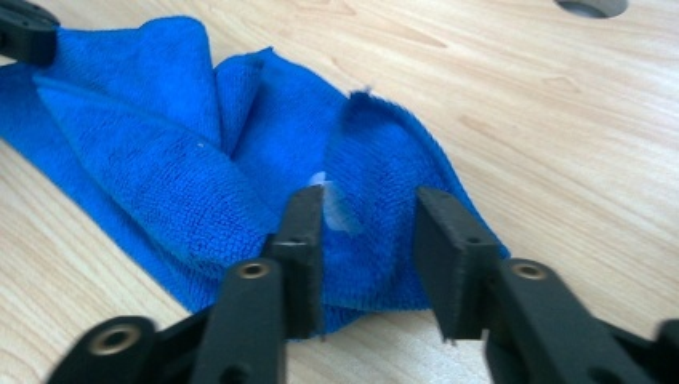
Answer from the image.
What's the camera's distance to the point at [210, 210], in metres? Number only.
0.120

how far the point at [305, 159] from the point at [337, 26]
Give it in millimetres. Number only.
122

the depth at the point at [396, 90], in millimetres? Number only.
211

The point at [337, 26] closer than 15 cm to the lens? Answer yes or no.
no

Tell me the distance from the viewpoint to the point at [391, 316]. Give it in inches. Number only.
5.7

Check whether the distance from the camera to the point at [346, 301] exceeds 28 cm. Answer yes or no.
no

